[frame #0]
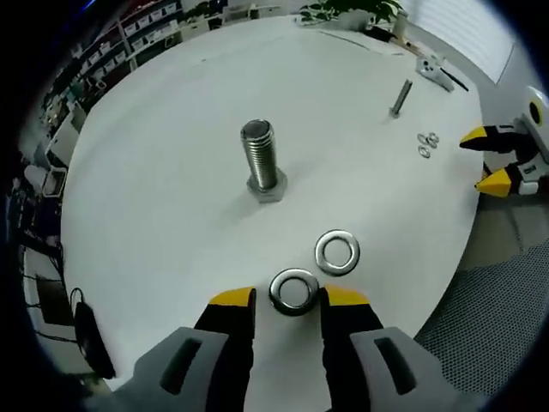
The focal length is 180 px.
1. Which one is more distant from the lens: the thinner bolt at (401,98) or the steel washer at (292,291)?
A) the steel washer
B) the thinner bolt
B
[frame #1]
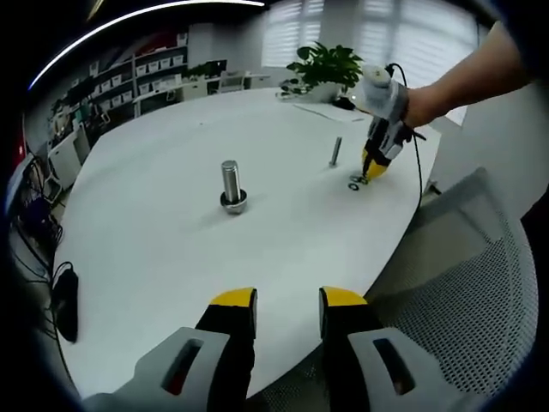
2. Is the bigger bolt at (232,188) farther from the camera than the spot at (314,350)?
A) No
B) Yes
B
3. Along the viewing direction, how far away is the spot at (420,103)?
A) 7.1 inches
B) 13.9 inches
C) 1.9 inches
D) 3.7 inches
A
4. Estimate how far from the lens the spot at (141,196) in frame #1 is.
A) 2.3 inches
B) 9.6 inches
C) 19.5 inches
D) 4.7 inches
B
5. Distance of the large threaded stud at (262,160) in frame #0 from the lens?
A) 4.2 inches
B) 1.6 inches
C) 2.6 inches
A
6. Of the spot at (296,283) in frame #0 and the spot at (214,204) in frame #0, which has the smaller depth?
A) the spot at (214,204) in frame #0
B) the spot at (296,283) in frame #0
B
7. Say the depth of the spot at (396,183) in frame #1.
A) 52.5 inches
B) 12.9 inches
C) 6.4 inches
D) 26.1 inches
B
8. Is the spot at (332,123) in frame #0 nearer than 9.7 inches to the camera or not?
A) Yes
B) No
A
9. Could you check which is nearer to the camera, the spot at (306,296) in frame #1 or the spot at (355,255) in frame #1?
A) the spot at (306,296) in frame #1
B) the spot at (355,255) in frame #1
A
